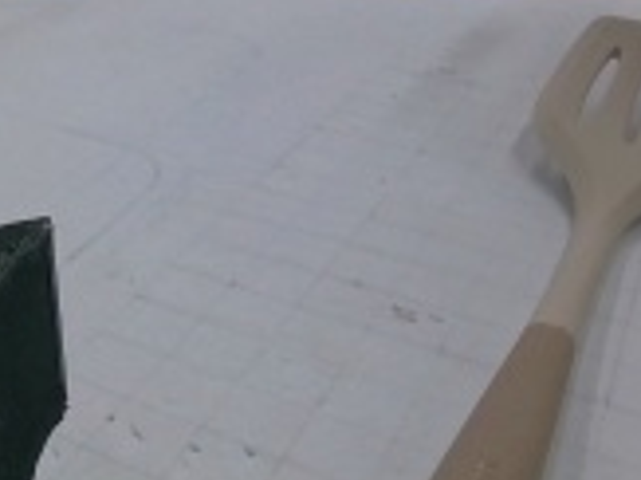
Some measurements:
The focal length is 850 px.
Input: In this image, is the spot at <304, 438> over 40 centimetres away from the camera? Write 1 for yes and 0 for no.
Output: 0
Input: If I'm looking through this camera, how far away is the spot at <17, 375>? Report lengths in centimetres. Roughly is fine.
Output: Its depth is about 9 centimetres.
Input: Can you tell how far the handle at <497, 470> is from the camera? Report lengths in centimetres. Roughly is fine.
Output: Somewhere near 20 centimetres.
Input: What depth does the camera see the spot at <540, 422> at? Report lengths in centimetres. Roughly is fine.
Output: Estimated at 21 centimetres.
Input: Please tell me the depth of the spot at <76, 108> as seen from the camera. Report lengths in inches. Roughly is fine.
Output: Somewhere near 15 inches.
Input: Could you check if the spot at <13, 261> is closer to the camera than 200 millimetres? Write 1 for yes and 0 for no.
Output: 1
